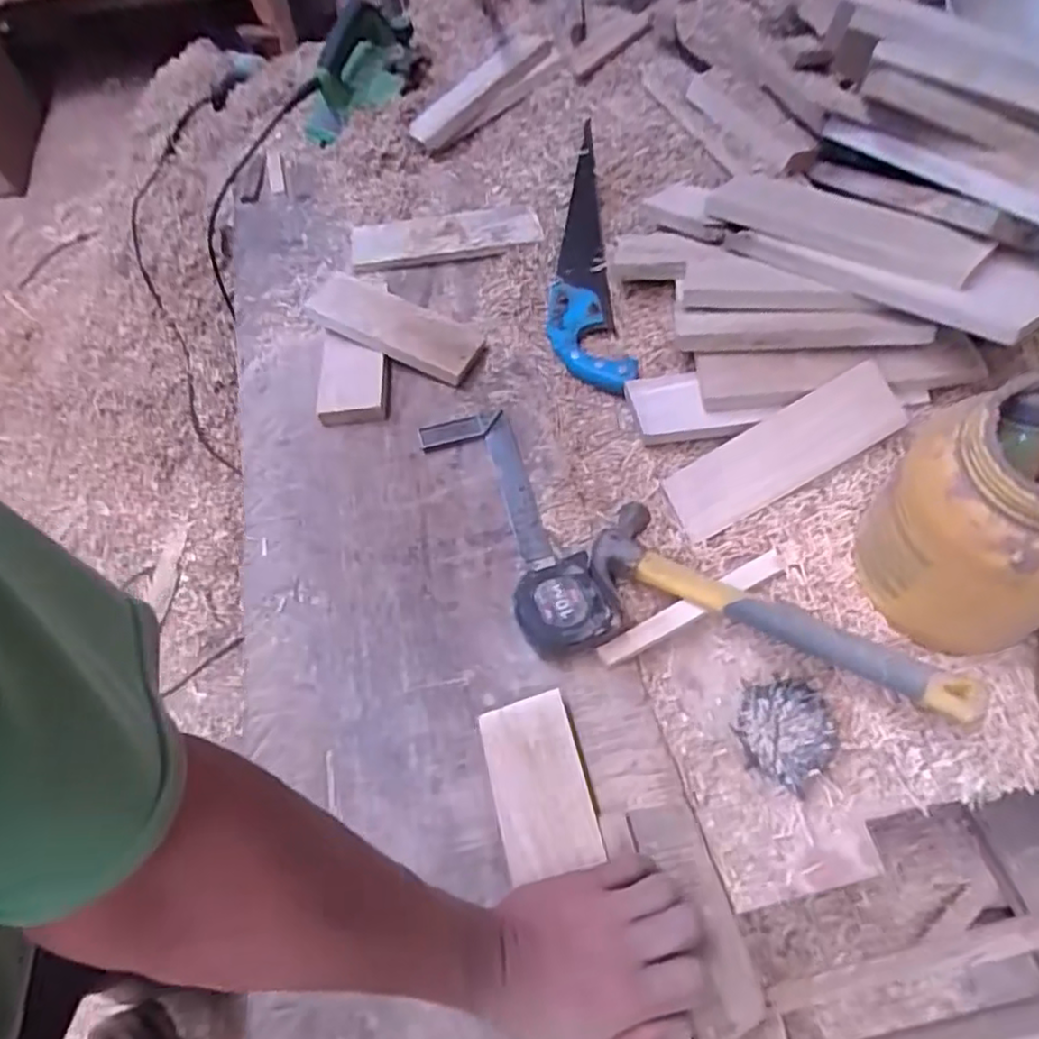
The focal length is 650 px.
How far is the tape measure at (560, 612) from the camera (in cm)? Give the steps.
Edges: (539, 567), (582, 651)
Real size across the view ≈ 8.4 cm
Size in the image = √((582 − 539)² + (651 − 567)²) = 94 px
Depth = focal length × real size / size in the image = 650 × 8.4 / 94 = 58.1 cm
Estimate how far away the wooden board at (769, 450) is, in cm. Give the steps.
Edges: (675, 516), (892, 390)
Real size across the view ≈ 24.3 cm
Size in the image = √((892 − 675)² + (516 − 390)²) = 251 px
Depth = focal length × real size / size in the image = 650 × 24.3 / 251 = 62.9 cm
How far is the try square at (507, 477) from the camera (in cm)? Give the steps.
Edges: (476, 414), (529, 569)
Real size across the view ≈ 16.9 cm
Size in the image = √((529 − 476)² + (569 − 414)²) = 164 px
Depth = focal length × real size / size in the image = 650 × 16.9 / 164 = 67.0 cm
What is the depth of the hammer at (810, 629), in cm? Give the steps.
Edges: (600, 533), (966, 725)
Real size across the view ≈ 36.1 cm
Size in the image = √((966 − 600)² + (725 − 533)²) = 413 px
Depth = focal length × real size / size in the image = 650 × 36.1 / 413 = 56.8 cm
